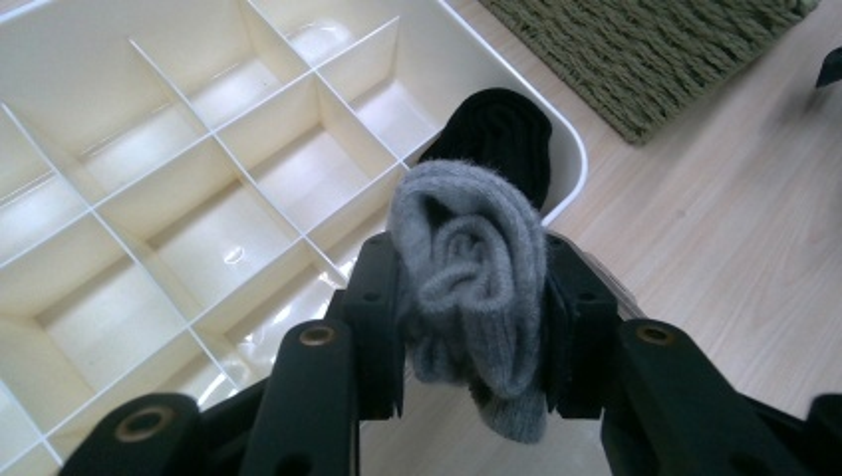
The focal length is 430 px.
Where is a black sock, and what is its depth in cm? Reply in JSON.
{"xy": [493, 135], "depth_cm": 19.4}
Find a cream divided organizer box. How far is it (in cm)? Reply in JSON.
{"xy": [149, 199], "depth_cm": 19.5}
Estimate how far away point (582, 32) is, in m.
0.260
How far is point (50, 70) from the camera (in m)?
0.181
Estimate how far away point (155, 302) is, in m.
0.210
